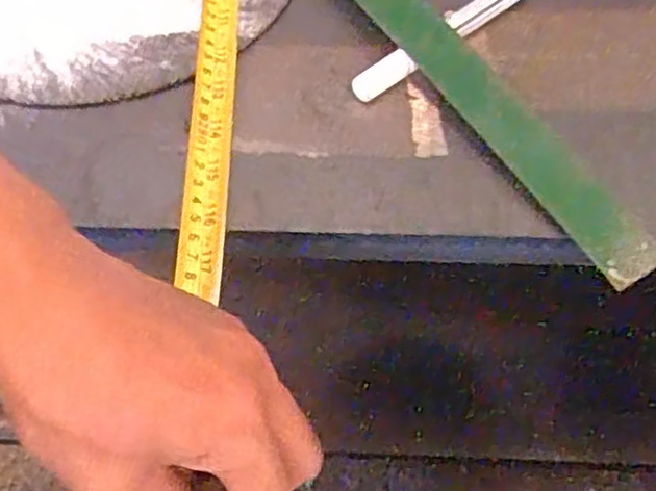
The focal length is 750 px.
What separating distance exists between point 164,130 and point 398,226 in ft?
0.43

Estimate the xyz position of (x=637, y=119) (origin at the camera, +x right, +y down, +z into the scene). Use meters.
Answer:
(0.163, -0.067, 0.397)

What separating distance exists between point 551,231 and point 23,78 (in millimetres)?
287

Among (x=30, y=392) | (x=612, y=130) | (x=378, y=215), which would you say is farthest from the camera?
(x=612, y=130)

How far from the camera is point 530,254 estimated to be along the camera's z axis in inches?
14.29

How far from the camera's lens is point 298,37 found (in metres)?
0.42

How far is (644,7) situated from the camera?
422mm

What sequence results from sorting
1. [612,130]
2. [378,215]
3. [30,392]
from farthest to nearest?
[612,130], [378,215], [30,392]

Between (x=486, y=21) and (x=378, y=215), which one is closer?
(x=378, y=215)

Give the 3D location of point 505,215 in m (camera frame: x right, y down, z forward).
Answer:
(0.084, -0.014, 0.357)

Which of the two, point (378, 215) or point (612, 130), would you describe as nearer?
point (378, 215)

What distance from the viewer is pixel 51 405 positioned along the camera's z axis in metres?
0.22

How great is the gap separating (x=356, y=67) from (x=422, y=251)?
0.11 m

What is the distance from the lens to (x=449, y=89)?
1.305 ft

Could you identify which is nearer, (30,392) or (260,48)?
(30,392)

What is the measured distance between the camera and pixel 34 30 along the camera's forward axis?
0.42 metres

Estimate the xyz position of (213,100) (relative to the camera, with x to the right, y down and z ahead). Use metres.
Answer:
(-0.060, -0.076, 0.388)

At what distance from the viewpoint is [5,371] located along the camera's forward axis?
22.2cm

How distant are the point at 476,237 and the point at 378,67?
0.352 feet

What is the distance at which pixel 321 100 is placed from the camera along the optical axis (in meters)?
0.39

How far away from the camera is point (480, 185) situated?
0.36 metres

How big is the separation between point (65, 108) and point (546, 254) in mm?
258

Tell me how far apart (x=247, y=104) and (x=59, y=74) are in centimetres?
10.5
